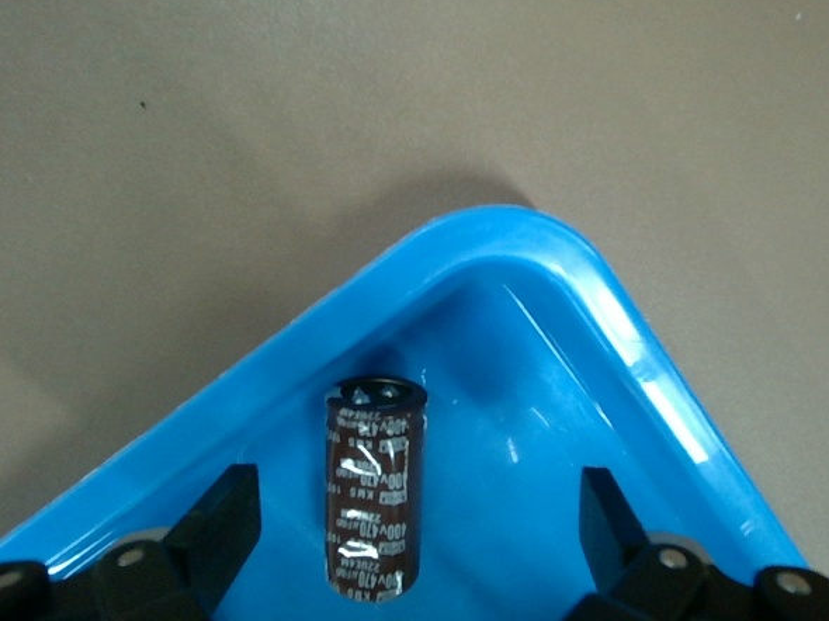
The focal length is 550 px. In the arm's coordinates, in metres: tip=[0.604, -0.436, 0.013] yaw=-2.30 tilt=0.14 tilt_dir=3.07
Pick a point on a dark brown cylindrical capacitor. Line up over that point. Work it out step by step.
Dark brown cylindrical capacitor: at (375, 417)
Where the gripper would land: (419, 495)
Offset right in the image: about -0.012 m
Offset up in the image: about 0.030 m
Image right, in the arm's axes = (cos(yaw), sin(yaw)) = (cos(-2.30), sin(-2.30)) = (-0.666, -0.746)
Image up, in the arm's axes = (-sin(yaw), cos(yaw)) = (0.746, -0.666)
Move = offset right * image right + offset up * image up = -0.012 * (-0.666, -0.746) + 0.030 * (0.746, -0.666) = (0.030, -0.011) m
Target = tip + move = (0.604, -0.436) + (0.030, -0.011) = (0.634, -0.447) m
Distance to move = sqrt(0.030^2 + (-0.011)^2) = 0.032 m
Lined up before the move (within 0.02 m)? 0.032 >= 0.02, so no
